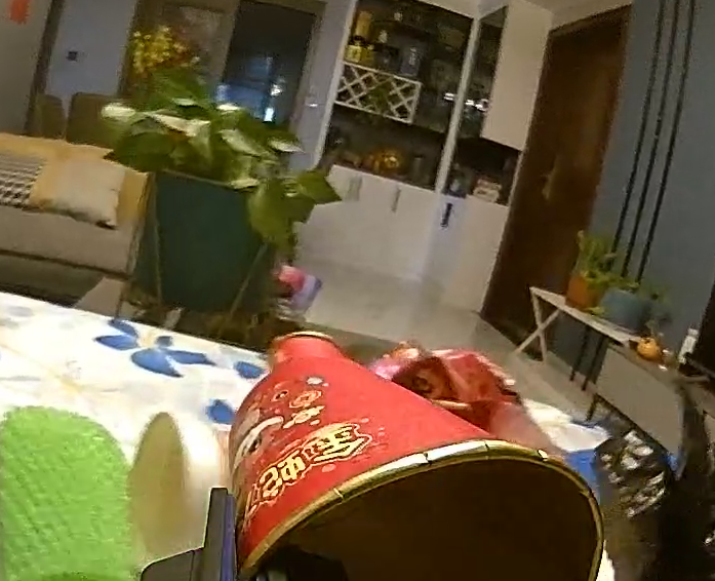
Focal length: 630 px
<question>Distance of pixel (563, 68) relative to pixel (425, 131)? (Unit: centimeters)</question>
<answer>Around 131.5 centimeters.</answer>
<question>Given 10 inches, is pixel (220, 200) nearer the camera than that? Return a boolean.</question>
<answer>False</answer>
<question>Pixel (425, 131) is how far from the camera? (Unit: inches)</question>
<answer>Around 197.4 inches.</answer>
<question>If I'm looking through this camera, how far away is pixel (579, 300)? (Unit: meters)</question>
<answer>Around 2.894 meters.</answer>
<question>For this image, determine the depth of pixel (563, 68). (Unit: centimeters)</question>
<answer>Around 414.8 centimeters.</answer>
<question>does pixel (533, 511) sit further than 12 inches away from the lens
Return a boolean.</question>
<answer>False</answer>
